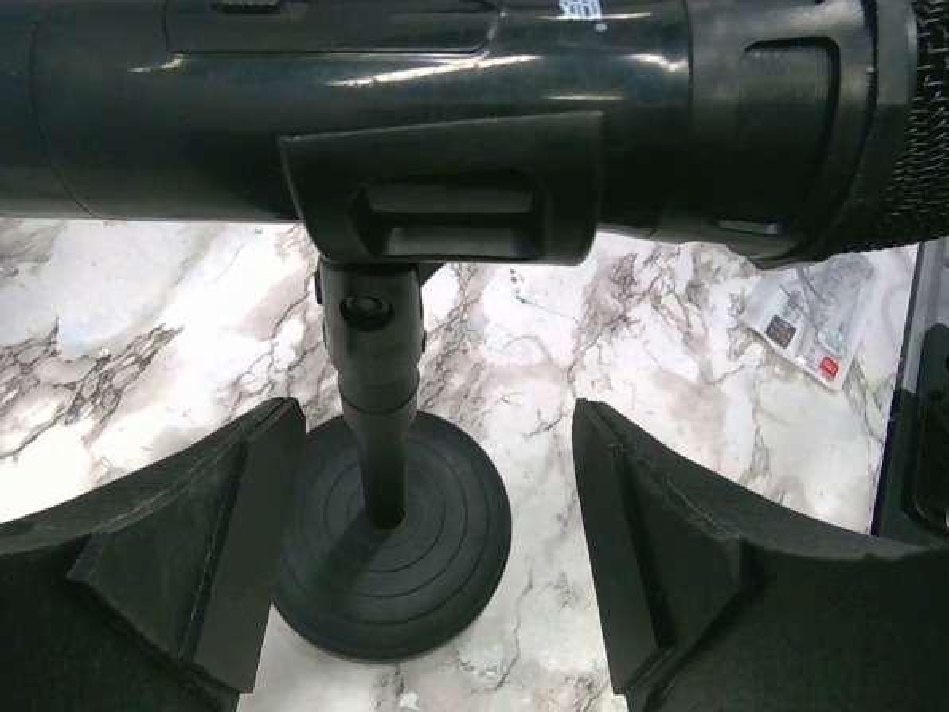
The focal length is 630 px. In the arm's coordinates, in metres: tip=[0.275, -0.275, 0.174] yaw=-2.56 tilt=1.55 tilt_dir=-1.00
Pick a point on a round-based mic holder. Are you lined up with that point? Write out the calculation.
Round-based mic holder: at (397, 545)
Where the gripper would land if lowered straight down: (365, 590)
Error right in the image: about 0.012 m
Error up in the image: about 0.020 m
Image right, in the arm's axes = (cos(yaw), sin(yaw)) = (cos(-2.56), sin(-2.56)) = (-0.836, -0.549)
Image up, in the arm's axes = (-sin(yaw), cos(yaw)) = (0.549, -0.836)
Move = error right * image right + error up * image up = 0.012 * (-0.836, -0.549) + 0.020 * (0.549, -0.836) = (0.001, -0.023) m
Target = tip + move = (0.275, -0.275) + (0.001, -0.023) = (0.276, -0.298) m
Length of the move = sqrt(0.001^2 + (-0.023)^2) = 0.023 m
Lined up (within 0.02 m)? 0.023 >= 0.02, so no
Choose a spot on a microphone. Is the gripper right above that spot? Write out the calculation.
Microphone: at (774, 115)
Where the gripper would land if lowered straight down: (365, 590)
Error right in the image: about 0.040 m
Error up in the image: about 0.015 m
Image right, in the arm's axes = (cos(yaw), sin(yaw)) = (cos(-2.56), sin(-2.56)) = (-0.836, -0.549)
Image up, in the arm's axes = (-sin(yaw), cos(yaw)) = (0.549, -0.836)
Move = error right * image right + error up * image up = 0.040 * (-0.836, -0.549) + 0.015 * (0.549, -0.836) = (-0.025, -0.035) m
Target = tip + move = (0.275, -0.275) + (-0.025, -0.035) = (0.250, -0.310) m
Length of the move = sqrt((-0.025)^2 + (-0.035)^2) = 0.043 m
Lined up (within 0.02 m)? 0.043 >= 0.02, so no
